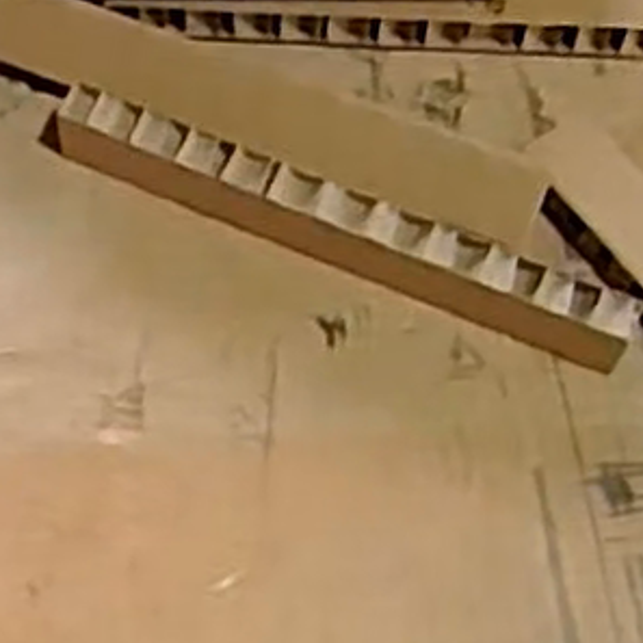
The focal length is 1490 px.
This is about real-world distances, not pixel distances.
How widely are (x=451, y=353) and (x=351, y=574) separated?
0.281 feet

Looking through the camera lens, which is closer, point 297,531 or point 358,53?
point 297,531

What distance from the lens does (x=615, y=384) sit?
503 mm

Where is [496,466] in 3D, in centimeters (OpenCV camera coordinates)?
(5.7, 4.7, 48.6)

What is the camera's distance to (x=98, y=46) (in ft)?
1.701

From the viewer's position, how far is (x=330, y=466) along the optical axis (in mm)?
479

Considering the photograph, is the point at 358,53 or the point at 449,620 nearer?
the point at 449,620

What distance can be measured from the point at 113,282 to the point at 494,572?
0.159 m

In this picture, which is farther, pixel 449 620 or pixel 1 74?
pixel 1 74

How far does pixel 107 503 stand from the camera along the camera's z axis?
0.466 meters

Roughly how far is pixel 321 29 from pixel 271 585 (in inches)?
8.23

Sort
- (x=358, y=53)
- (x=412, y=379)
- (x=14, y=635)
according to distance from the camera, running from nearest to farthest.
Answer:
(x=14, y=635)
(x=412, y=379)
(x=358, y=53)

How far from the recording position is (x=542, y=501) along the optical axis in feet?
1.583

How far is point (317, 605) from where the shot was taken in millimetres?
458

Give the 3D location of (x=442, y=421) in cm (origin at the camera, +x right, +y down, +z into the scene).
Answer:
(4.0, 3.3, 49.1)

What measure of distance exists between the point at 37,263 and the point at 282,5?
13.0 cm

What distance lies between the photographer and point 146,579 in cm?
45.8

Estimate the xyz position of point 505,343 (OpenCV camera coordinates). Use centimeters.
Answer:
(6.2, 0.7, 50.8)

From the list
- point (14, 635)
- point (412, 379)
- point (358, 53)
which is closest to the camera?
point (14, 635)

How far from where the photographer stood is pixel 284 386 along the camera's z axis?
492mm

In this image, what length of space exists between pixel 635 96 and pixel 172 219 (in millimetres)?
180

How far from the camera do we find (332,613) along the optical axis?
0.457 meters

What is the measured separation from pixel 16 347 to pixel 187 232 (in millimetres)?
73
